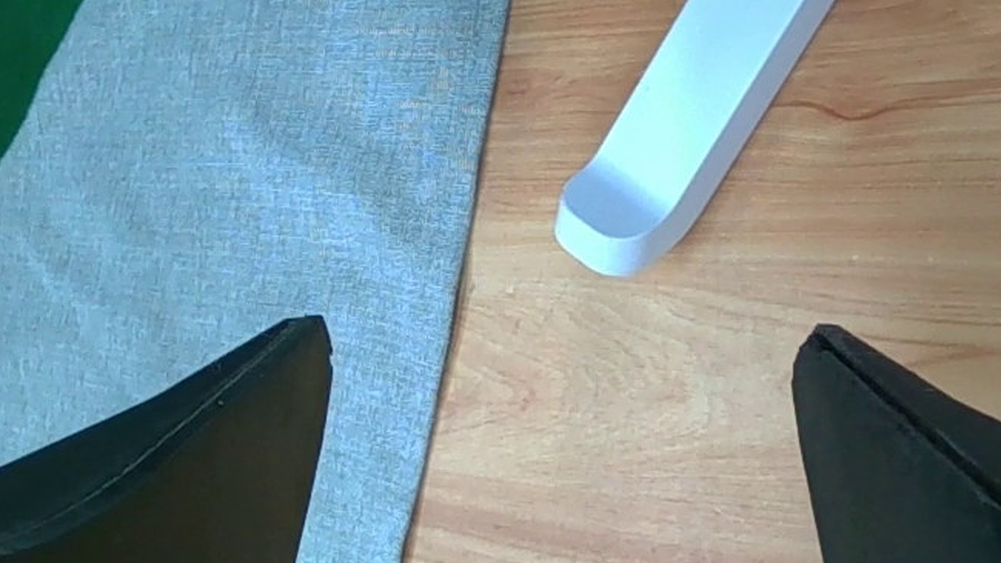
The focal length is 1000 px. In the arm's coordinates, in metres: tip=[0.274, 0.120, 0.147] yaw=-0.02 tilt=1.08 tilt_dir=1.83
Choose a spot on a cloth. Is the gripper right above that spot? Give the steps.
Cloth: at (234, 186)
Going straight down, the gripper lands at: (795, 345)
Gap right in the picture ≈ -0.207 m
Gap up in the picture ≈ 0.061 m
Picture right, in the arm's axes = (cos(yaw), sin(yaw)) = (cos(-0.02), sin(-0.02)) = (1.000, -0.020)
Picture up, in the arm's axes = (-sin(yaw), cos(yaw)) = (0.020, 1.000)
Move = gap right × picture right + gap up × picture up = -0.207 × (1.000, -0.020) + 0.061 × (0.020, 1.000) = (-0.206, 0.065) m
Target = tip + move = (0.274, 0.120) + (-0.206, 0.065) = (0.068, 0.185) m
Distance to move = √((-0.206)² + 0.065²) = 0.216 m
Lined up (within 0.02 m)? 0.216 ≥ 0.02, so no
